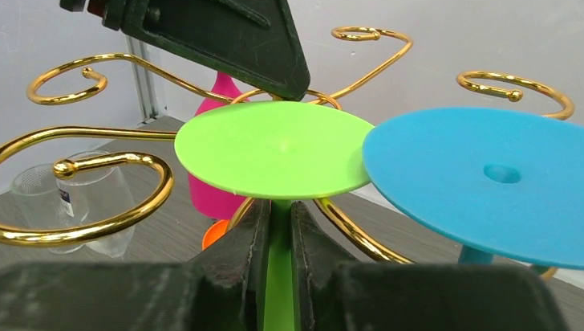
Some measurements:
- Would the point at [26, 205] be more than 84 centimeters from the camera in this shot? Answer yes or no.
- No.
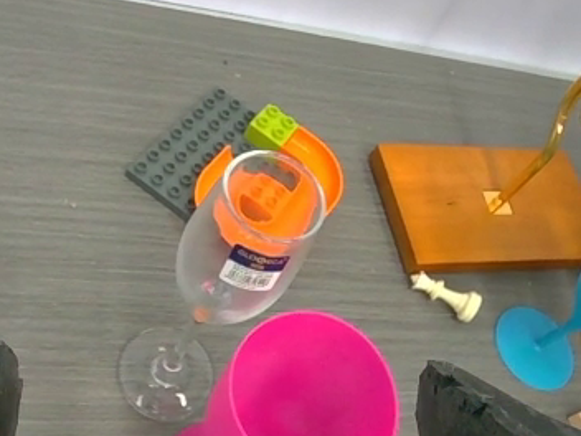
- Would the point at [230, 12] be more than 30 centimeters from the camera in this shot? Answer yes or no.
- Yes.
